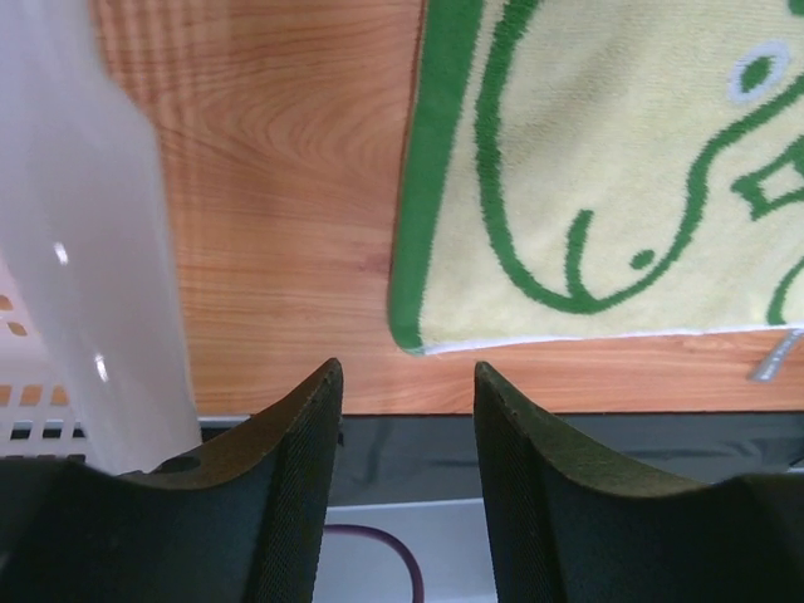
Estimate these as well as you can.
### If the end effector travels 40 millimetres straight along where it's pointed, does it stop short of the green towel at [604, 185]? (yes/no)
yes

### Gripper needs to go left or right to reach the green towel at [604, 185]?
right

